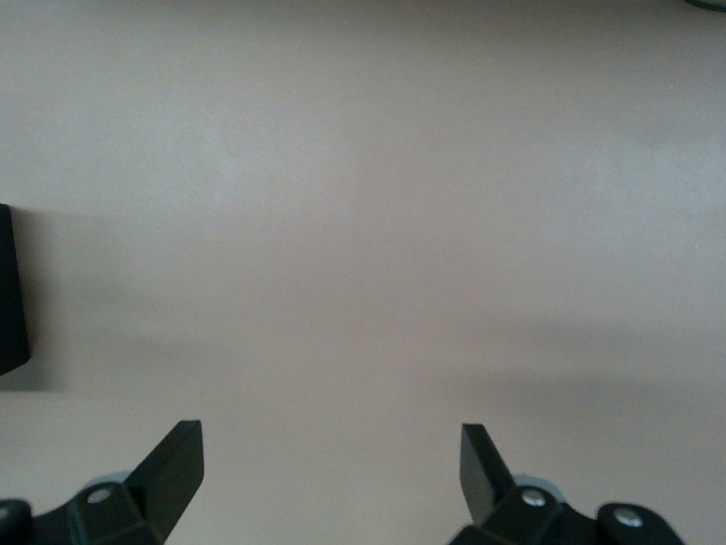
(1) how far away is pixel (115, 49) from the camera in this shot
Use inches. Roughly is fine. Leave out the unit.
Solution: 22
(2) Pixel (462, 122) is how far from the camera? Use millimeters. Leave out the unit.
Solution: 538
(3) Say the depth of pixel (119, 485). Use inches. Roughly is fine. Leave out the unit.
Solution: 4
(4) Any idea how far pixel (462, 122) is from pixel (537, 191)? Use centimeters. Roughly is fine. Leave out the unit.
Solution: 13
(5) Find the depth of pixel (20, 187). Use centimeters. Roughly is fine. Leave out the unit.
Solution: 58
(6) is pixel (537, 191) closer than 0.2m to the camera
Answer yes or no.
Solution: No
